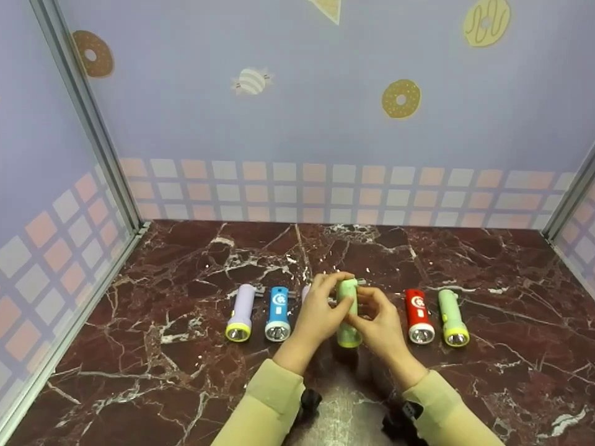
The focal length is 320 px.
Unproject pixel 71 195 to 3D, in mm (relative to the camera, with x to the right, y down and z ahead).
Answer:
(-495, -60, 755)

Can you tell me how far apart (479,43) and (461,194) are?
14.69 inches

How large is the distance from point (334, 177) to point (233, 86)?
325 mm

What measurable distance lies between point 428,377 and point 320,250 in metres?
0.420

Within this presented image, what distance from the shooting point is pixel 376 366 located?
59.1cm

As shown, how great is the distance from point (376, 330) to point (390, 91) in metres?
0.522

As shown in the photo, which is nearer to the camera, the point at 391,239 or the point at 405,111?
the point at 405,111

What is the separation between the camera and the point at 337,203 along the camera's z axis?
0.907 metres

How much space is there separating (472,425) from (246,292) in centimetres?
46.1

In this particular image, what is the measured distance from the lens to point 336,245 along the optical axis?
33.61 inches

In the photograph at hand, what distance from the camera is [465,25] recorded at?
2.092ft

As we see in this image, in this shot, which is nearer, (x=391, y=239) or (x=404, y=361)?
(x=404, y=361)

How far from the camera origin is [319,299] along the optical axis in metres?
0.524

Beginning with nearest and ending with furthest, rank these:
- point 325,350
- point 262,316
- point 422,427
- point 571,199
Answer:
point 422,427, point 325,350, point 262,316, point 571,199

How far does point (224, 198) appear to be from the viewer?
92.4 cm

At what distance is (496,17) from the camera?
0.625m

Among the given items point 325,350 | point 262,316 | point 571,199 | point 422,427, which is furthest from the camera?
point 571,199

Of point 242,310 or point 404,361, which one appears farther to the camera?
point 242,310

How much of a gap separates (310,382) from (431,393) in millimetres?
211

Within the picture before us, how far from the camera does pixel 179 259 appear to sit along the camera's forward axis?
32.38 inches

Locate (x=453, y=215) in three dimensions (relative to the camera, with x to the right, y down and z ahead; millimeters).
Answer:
(453, -21, 913)

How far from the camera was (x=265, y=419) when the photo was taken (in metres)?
0.446

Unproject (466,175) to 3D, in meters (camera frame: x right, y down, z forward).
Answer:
(0.451, -0.127, 0.837)
